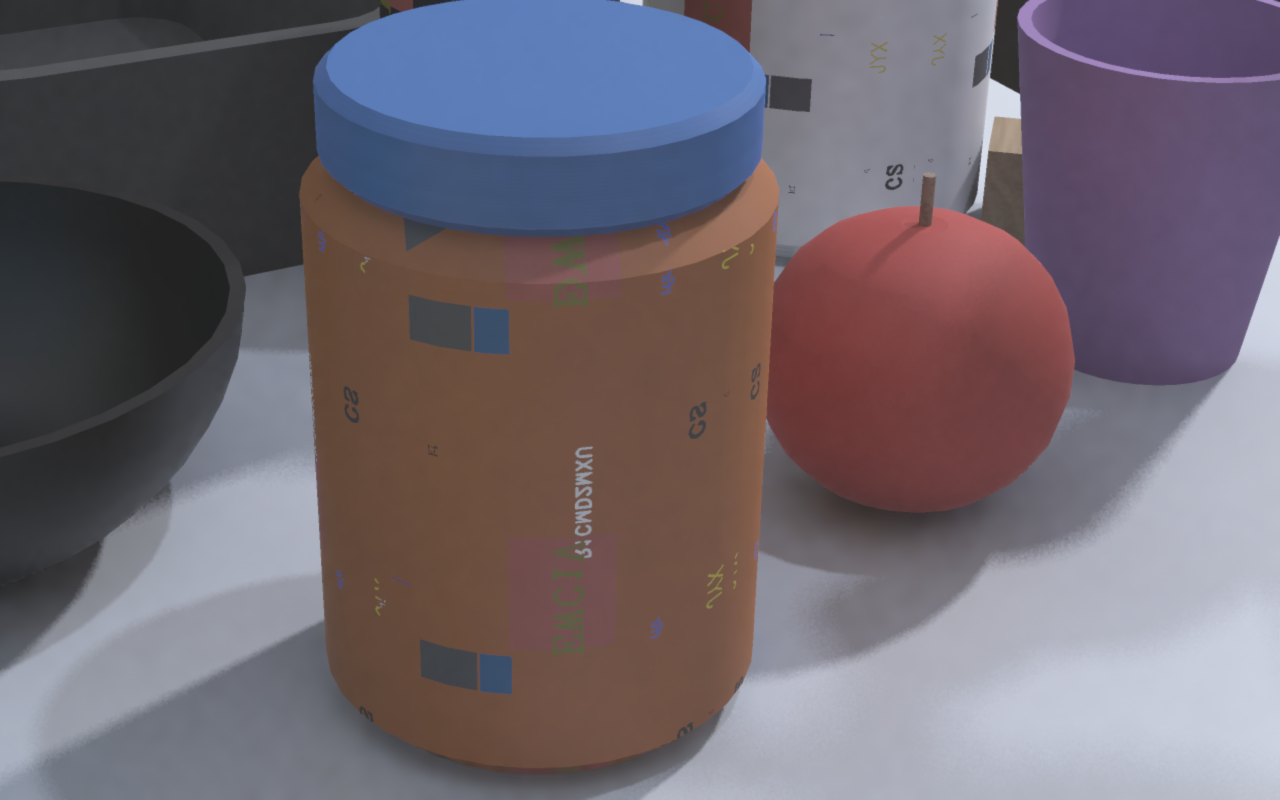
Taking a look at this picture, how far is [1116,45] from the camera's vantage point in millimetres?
489

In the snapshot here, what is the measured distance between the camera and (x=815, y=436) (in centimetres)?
39.8

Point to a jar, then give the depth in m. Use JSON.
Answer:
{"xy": [539, 374], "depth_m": 0.302}

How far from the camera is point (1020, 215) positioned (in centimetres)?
53.2

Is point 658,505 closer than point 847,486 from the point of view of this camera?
Yes

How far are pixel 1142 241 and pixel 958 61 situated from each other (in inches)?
3.28

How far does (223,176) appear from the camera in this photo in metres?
0.497

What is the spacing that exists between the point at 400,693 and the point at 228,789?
0.032 meters

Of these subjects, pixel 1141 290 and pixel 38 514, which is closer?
pixel 38 514

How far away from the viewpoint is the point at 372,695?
0.343 metres

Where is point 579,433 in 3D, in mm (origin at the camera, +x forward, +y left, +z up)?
(308, 9, -5)

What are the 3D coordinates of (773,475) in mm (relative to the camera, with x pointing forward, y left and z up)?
(432, -27, -16)

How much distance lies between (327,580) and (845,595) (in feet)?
0.332

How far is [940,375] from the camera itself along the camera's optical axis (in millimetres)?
385

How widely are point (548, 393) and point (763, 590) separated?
104 millimetres

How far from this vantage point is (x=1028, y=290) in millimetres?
395

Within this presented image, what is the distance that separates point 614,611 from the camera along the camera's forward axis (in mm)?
324

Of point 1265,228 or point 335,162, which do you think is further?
point 1265,228
